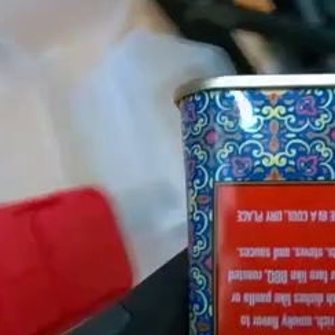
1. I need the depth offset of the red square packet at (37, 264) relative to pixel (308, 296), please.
about 8.2 centimetres
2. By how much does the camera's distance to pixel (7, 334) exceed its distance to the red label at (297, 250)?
about 6.9 centimetres
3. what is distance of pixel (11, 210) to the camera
about 15.2 centimetres
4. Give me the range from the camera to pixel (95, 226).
about 17.5 centimetres
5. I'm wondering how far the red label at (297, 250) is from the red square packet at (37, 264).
about 10.5 centimetres
